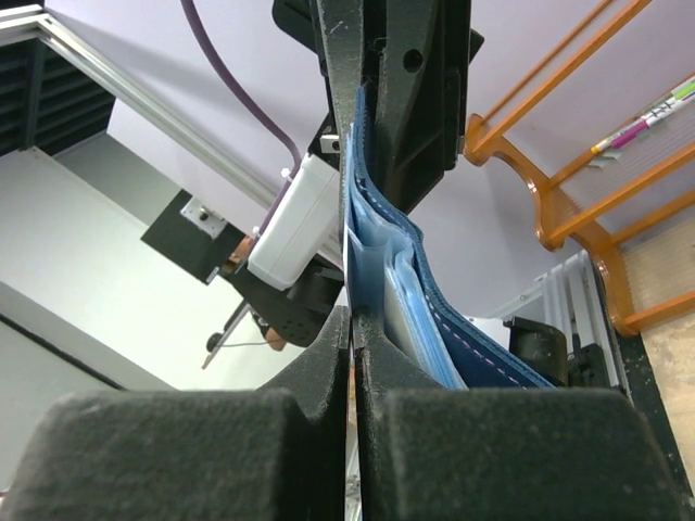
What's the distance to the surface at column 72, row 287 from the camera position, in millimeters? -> 2557
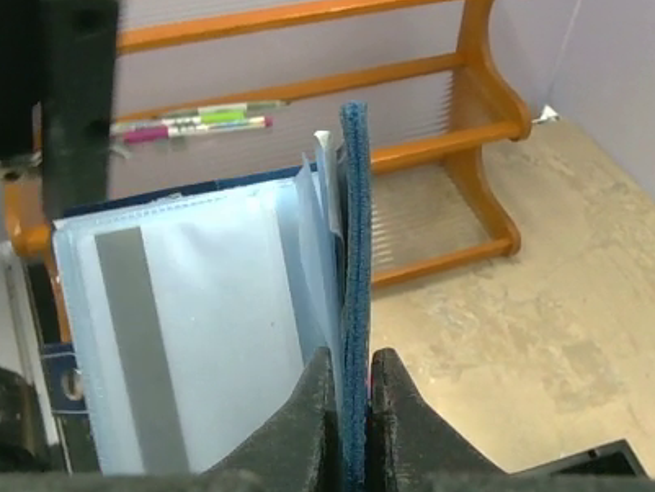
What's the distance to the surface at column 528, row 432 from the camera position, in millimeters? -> 592
